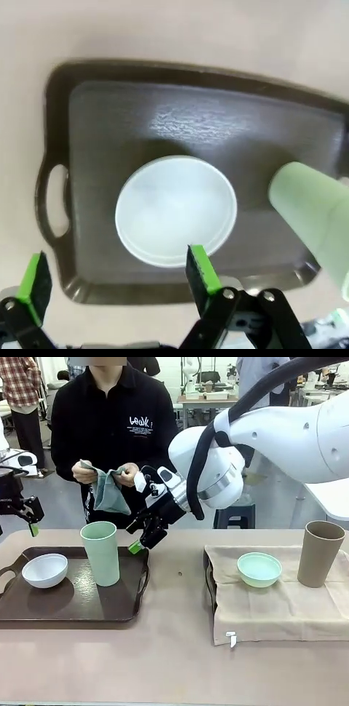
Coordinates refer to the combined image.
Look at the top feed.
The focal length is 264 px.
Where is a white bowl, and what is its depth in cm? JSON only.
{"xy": [175, 211], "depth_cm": 28.7}
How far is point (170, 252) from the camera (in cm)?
26.9
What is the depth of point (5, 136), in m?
0.26
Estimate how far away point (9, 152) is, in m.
0.26
